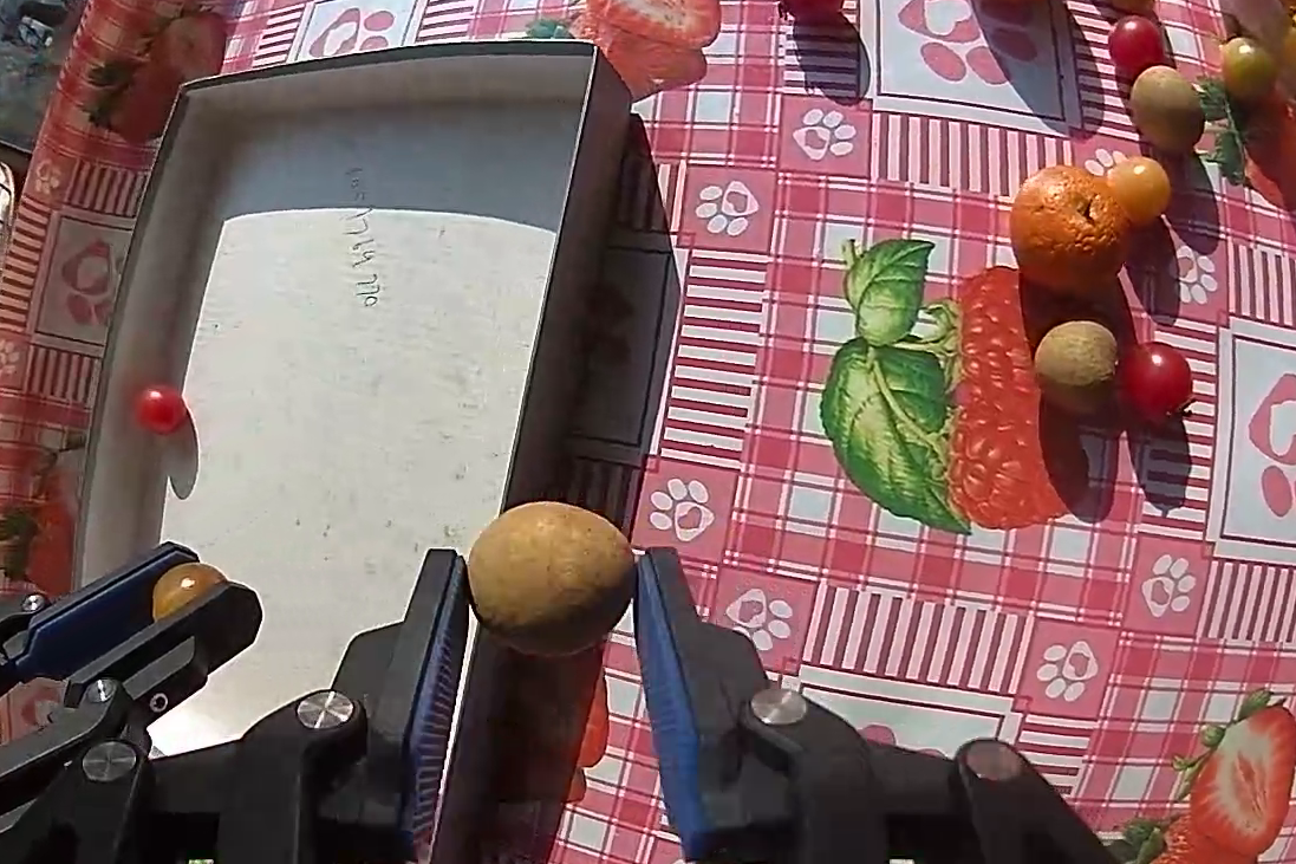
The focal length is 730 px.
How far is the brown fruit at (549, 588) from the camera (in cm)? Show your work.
True size ≈ 2.6 cm
Opposite edges: (546, 656), (554, 502)
Size in the image = sqrt((554 - 546)^2 + (656 - 502)^2) = 154 px
Distance = focal length * true size / size in the image = 730 * 2.6 / 154 = 12.3 cm
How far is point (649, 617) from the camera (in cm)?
10.6
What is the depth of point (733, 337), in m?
0.212
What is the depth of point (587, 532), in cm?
11.9
